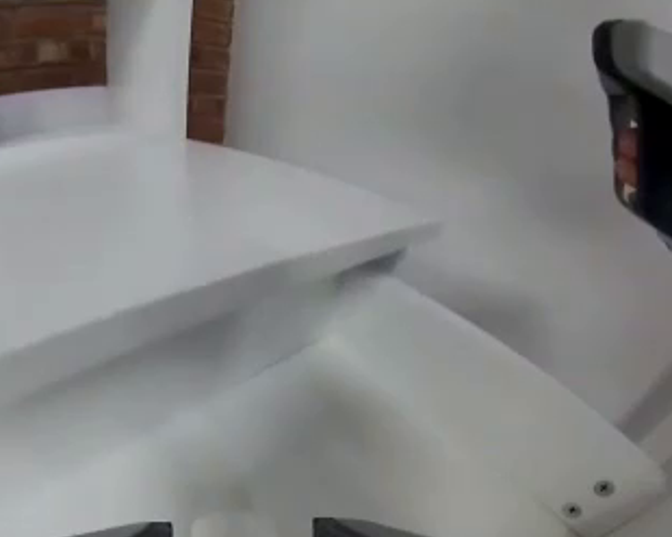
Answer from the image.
Prompt: Where in the image can you see an open white drawer?
Response: <458, 418>

Prompt: What is the Euclidean distance between pixel <233, 55> and pixel <319, 438>? Round it.
Response: 90 cm

Prompt: In this picture, how far from the camera is pixel <278, 418>? Round it.
Response: 21 cm

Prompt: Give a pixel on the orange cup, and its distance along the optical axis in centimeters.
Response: no orange cup in view

